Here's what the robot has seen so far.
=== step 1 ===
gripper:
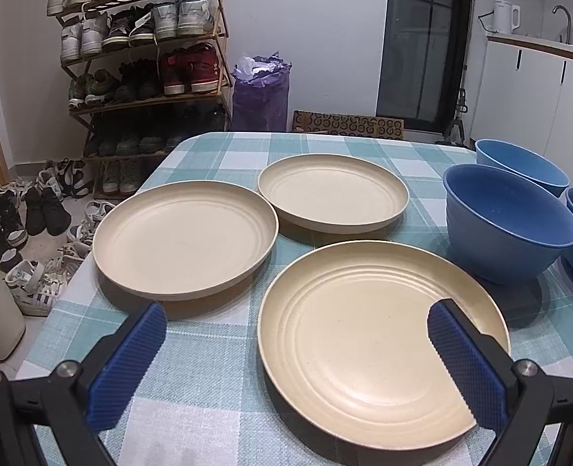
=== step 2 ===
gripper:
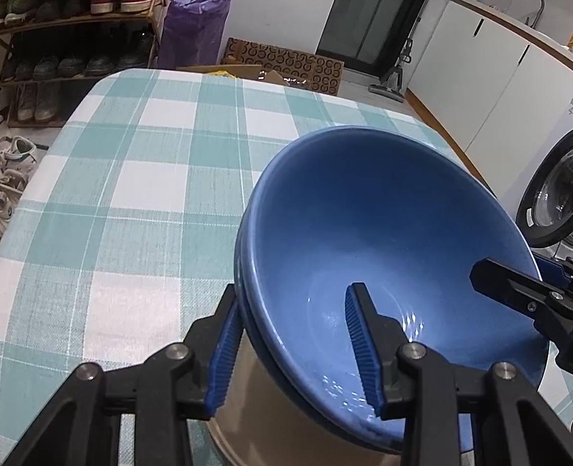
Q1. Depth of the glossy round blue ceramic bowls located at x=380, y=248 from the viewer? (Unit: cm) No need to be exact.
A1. around 20 centimeters

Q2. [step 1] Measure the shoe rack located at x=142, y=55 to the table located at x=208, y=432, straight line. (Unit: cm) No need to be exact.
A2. around 128 centimeters

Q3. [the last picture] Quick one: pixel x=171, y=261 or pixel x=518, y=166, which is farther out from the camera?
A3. pixel x=518, y=166

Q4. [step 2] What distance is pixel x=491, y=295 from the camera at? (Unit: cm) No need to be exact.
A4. around 14 centimeters

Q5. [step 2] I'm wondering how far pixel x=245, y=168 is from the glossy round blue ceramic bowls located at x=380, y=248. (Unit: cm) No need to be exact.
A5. around 21 centimeters

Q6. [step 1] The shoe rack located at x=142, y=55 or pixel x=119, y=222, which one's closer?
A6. pixel x=119, y=222

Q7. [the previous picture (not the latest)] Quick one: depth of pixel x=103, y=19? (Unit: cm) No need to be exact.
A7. around 79 centimeters

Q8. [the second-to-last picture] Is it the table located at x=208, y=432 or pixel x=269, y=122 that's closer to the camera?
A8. the table located at x=208, y=432

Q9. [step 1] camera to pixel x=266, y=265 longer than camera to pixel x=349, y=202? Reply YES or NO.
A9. NO

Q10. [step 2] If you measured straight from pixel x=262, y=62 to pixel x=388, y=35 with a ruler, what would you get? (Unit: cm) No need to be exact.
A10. around 117 centimeters

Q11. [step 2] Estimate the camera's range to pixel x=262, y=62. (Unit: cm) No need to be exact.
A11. around 107 centimeters

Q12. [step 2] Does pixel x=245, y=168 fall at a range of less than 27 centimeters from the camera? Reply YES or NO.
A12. NO

